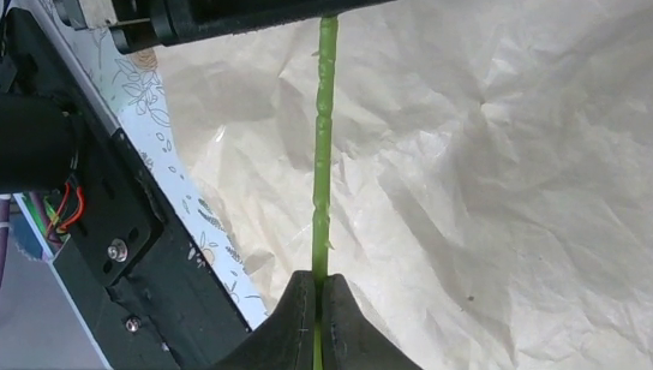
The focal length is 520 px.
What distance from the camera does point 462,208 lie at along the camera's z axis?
217 mm

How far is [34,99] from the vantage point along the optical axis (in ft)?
1.057

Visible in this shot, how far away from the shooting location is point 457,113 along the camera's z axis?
213 mm

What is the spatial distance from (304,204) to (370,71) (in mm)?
67

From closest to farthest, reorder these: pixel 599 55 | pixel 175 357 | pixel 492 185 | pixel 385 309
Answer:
pixel 599 55 → pixel 492 185 → pixel 385 309 → pixel 175 357

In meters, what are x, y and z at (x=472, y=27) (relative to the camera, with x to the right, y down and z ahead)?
(0.059, -0.063, 0.213)

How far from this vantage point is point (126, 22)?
115 mm

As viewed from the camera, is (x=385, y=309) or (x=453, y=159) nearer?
(x=453, y=159)

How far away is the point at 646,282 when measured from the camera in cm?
19.1

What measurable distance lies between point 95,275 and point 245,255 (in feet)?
0.461

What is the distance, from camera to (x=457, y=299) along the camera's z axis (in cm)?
22.2

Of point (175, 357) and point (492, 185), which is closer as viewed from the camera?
point (492, 185)

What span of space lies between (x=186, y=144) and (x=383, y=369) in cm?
21.3

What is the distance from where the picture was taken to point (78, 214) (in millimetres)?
343

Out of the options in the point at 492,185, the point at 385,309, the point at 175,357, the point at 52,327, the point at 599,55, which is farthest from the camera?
the point at 52,327

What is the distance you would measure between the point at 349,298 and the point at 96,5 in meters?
0.083

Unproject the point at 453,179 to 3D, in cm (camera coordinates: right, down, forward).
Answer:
(5.3, -0.2, 21.6)

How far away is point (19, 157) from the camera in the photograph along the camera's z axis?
302 millimetres

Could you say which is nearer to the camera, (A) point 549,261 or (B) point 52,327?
(A) point 549,261

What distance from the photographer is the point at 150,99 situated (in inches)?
12.51

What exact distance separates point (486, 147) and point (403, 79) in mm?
45

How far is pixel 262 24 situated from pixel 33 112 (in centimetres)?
24.0

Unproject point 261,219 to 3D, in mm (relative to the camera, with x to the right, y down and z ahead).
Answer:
(-32, 17, 255)
